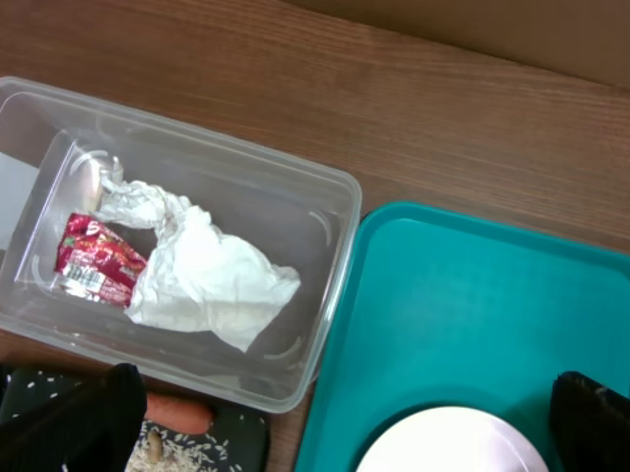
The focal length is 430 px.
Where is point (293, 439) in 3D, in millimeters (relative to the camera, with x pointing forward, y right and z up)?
(396, -20, -189)

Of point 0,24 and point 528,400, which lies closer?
point 528,400

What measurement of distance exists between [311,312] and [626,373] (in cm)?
30.5

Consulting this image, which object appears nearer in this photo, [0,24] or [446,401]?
[446,401]

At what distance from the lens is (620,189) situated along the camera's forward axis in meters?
0.41

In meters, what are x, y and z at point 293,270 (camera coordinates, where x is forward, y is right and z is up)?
(0.407, -0.020, -0.033)

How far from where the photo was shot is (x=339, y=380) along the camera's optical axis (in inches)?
15.71

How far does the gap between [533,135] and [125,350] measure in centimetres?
45.7

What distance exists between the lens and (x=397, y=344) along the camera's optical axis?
15.77 inches

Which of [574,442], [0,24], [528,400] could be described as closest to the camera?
[574,442]

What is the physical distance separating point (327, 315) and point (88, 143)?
311 mm

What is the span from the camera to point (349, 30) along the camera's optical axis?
0.46 m

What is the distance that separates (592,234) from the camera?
407mm

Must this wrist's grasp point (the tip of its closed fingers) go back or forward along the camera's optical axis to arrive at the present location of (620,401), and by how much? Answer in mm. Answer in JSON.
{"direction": "back", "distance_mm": 23}

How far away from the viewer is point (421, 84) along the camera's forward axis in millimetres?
447

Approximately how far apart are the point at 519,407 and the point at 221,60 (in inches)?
18.20

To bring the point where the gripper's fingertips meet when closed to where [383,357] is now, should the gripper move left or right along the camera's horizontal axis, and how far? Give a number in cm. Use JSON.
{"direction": "right", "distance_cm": 5.9}

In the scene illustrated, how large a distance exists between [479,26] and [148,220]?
1.226 ft

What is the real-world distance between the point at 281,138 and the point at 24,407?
0.35 m

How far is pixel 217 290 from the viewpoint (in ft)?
1.27

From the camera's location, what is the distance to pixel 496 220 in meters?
0.42

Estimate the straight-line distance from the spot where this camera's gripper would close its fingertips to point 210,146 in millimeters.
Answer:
296

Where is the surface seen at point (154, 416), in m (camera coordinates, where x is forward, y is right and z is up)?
(0.388, -0.142, -0.160)

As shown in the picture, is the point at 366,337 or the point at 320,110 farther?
the point at 320,110

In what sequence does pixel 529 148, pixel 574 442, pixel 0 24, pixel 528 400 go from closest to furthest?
pixel 574 442, pixel 528 400, pixel 529 148, pixel 0 24

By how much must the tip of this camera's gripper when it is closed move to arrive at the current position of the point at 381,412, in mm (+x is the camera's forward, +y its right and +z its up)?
(297, 55, -130)

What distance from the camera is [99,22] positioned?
0.48 meters
